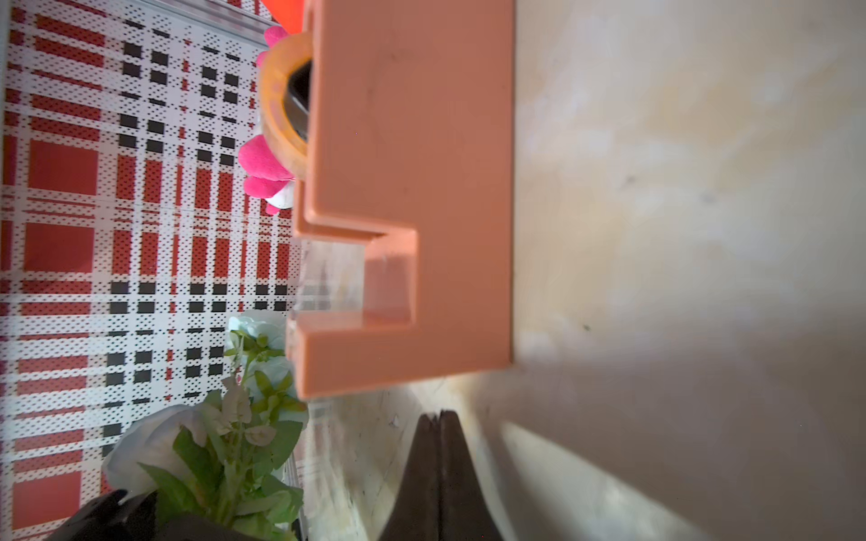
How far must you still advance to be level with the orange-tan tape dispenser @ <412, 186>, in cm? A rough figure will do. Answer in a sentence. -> Looking down the gripper's axis, the fingertips are behind the orange-tan tape dispenser @ <412, 186> by 1 cm.
